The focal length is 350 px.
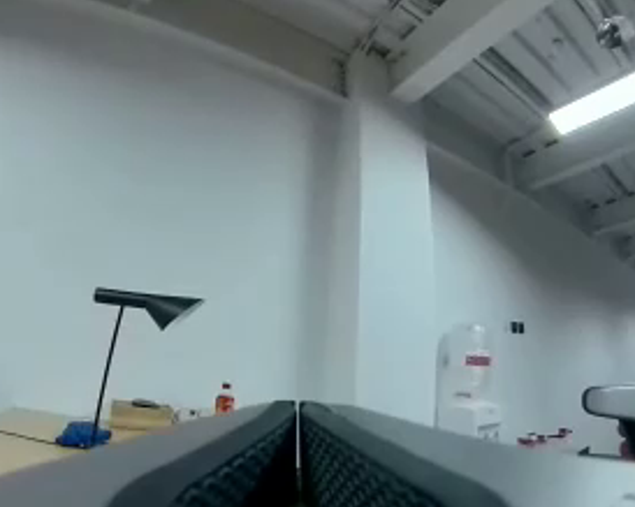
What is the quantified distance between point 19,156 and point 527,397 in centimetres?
386.3

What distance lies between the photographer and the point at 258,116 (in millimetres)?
1830

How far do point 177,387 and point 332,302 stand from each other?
862 millimetres

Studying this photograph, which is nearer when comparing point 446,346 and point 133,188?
point 133,188

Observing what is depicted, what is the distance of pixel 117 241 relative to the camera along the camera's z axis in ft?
4.408

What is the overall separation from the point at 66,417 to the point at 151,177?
107.8cm

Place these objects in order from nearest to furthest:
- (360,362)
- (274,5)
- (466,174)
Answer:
(360,362) → (274,5) → (466,174)

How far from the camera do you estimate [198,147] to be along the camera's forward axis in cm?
161.1

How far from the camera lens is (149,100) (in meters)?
1.505

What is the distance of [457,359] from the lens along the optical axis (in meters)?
2.066

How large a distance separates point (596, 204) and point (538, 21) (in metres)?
3.442

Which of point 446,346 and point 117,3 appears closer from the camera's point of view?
point 117,3

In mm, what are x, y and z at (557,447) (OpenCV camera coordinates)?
(1968, 1611, 2392)

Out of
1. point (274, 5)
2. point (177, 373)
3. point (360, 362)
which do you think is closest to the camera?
point (177, 373)

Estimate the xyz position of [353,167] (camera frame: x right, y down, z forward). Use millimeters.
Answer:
(204, -479, 1905)

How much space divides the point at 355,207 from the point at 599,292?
173.18 inches

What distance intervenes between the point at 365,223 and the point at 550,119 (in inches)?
53.95

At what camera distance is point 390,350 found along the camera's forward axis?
5.467 ft

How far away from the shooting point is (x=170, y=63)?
159.3 cm

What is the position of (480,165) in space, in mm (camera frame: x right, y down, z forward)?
(1441, -756, 2860)

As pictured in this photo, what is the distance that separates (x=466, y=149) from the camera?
109.67 inches

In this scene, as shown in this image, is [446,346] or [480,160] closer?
[446,346]

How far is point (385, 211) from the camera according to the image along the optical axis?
1848mm
